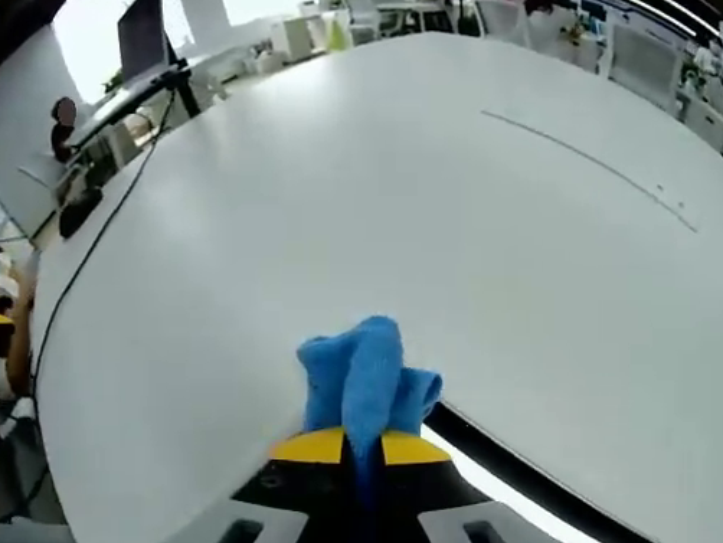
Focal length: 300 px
**how far away is the blue cleaning cloth seen at (x=363, y=378) from the camera in this shot**
10.8 centimeters

**How far does the spot at (x=128, y=262) lie from the point of view of this shot?**
22.9 centimeters

**From the spot at (x=278, y=379), how far is the blue cleaning cloth seen at (x=363, y=378)?**
6.2 centimeters

**Determine the distance from the spot at (x=480, y=415) to the spot at (x=128, y=262).**
30.7 centimeters

**Farther one, the spot at (x=369, y=389) or the spot at (x=258, y=317)?**
the spot at (x=258, y=317)

